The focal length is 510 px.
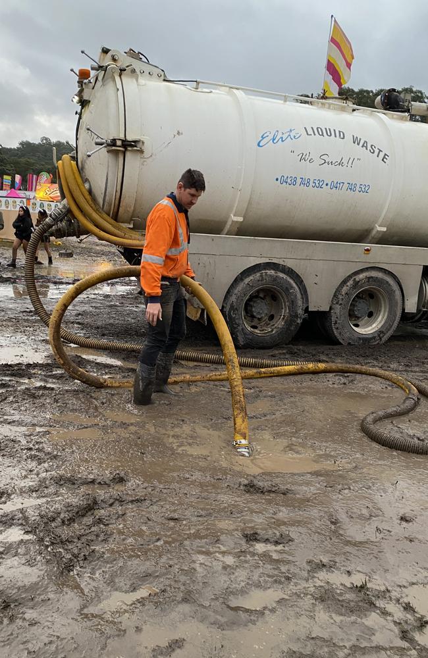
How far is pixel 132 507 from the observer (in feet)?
9.30

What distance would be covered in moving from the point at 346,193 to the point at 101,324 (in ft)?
12.7

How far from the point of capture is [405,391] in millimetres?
5090

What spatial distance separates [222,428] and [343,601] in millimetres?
1944

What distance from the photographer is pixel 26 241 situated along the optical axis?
13141mm

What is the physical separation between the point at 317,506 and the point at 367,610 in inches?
31.8

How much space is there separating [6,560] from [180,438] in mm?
1674

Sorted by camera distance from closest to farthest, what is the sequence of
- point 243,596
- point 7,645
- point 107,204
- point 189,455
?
point 7,645 → point 243,596 → point 189,455 → point 107,204

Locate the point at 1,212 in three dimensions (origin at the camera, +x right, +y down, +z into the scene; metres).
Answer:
(-8.54, -4.70, 20.59)

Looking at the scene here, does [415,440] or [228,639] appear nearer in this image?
[228,639]

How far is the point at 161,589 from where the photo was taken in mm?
2219

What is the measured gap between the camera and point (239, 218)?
6234 millimetres

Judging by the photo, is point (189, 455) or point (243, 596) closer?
point (243, 596)

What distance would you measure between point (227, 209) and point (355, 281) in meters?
2.04

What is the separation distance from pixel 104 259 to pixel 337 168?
12.9 metres

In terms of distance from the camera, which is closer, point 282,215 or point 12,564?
point 12,564

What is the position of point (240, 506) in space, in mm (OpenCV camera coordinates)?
(149, 1017, 2934)

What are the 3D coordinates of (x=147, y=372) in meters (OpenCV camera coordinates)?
(-0.56, 0.36, 4.32)

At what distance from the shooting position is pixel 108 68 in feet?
18.6

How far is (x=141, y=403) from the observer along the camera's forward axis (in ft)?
14.5

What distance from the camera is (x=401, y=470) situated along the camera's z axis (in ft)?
11.7

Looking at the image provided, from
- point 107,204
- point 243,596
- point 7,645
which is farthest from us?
point 107,204

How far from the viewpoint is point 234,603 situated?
7.14 feet
